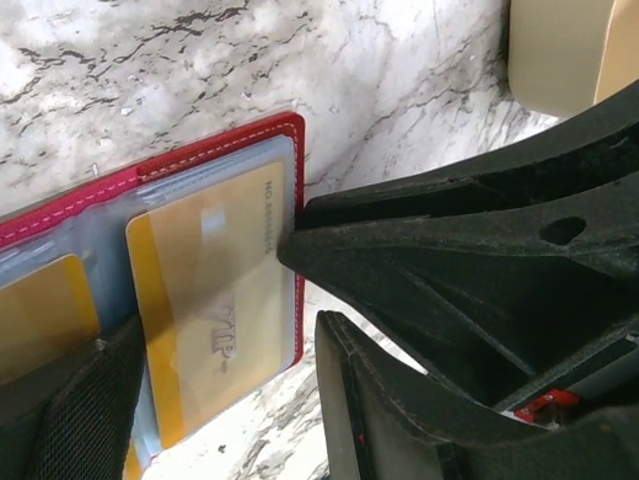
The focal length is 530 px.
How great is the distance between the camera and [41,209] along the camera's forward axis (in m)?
0.11

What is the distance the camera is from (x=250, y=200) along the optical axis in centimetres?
15.9

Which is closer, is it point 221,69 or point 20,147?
point 20,147

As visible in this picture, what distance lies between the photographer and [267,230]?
0.17 m

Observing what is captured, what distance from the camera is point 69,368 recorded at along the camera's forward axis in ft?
0.30

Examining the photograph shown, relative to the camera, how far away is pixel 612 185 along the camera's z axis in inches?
5.04

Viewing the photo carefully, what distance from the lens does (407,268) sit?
6.18 inches

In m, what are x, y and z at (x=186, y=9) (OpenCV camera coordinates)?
(-0.032, -0.055, 0.125)

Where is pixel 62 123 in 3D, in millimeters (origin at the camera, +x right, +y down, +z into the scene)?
(-56, -26, 111)

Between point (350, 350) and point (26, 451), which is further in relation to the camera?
point (350, 350)

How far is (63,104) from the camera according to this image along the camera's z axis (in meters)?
0.11

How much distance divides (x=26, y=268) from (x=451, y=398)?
0.298 ft

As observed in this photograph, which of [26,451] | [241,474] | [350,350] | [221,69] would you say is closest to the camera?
[26,451]

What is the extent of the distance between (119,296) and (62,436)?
0.06 m

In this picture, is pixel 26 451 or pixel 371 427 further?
pixel 371 427

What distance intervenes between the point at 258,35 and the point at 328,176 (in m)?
0.06

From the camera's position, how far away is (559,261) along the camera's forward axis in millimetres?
139

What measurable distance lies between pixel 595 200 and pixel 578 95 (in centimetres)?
13.6

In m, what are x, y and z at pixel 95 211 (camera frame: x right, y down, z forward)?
(-0.054, -0.007, 0.123)

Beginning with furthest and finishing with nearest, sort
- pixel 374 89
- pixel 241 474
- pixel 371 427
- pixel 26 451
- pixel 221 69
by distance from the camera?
1. pixel 241 474
2. pixel 374 89
3. pixel 221 69
4. pixel 371 427
5. pixel 26 451

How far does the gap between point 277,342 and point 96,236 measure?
3.60 inches

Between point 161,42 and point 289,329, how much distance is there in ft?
0.38

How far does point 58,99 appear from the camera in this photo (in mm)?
109
